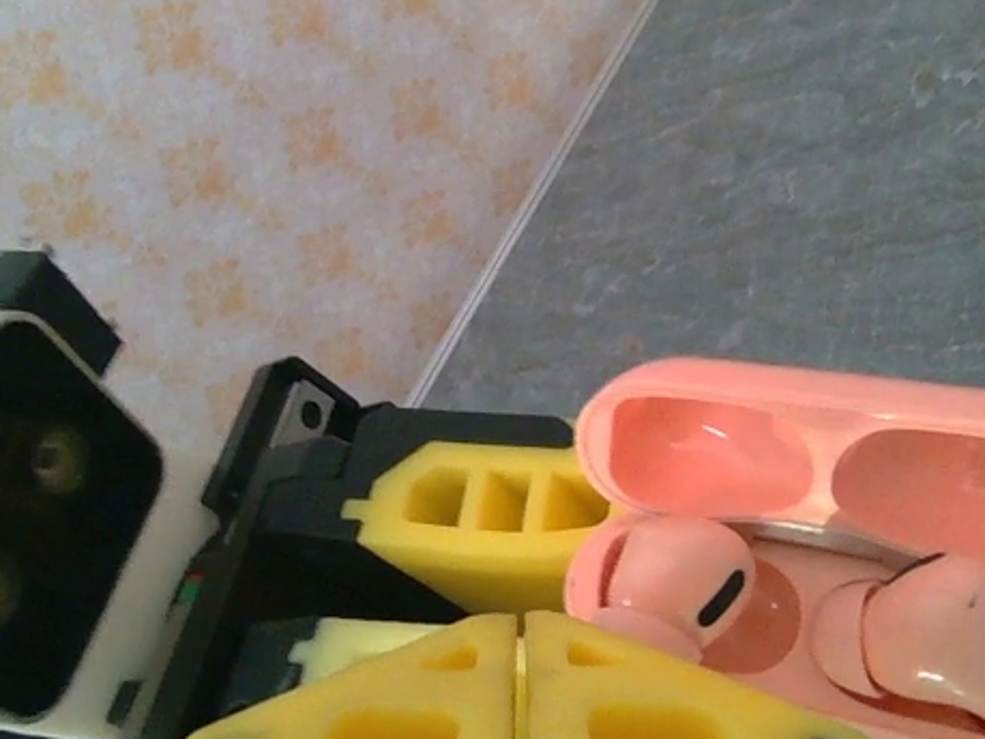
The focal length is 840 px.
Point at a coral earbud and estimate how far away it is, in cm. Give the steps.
Location: (932, 632)
Edge pixels: (921, 699), (957, 557)
Size in the image = sqrt((957 - 921)**2 + (699 - 557)**2) = 146 px
True size ~ 1.5 cm
Depth = focal length * true size / size in the image = 840 * 1.5 / 146 = 8.6 cm
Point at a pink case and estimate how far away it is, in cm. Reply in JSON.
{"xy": [928, 469], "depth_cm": 9.7}
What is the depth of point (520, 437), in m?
0.14
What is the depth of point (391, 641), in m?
0.12
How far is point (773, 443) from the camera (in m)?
0.10
